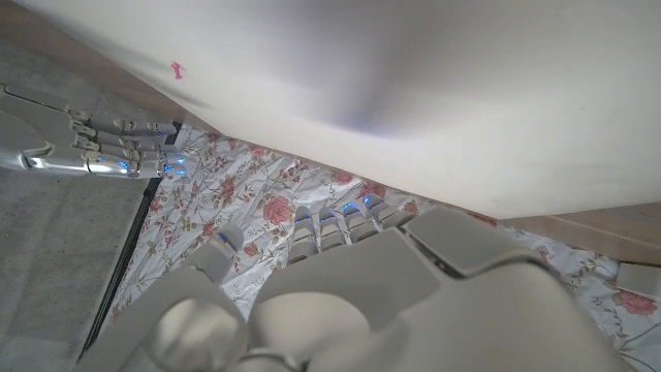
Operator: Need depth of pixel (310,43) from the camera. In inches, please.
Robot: About 5.7 inches from the camera.
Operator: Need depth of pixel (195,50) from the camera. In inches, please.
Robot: About 8.3 inches from the camera.
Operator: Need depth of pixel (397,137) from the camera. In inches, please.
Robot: About 9.1 inches from the camera.
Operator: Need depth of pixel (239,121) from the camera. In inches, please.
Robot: About 16.2 inches from the camera.
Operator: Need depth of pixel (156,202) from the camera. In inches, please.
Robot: About 33.3 inches from the camera.
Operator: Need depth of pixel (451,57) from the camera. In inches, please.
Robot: About 4.5 inches from the camera.
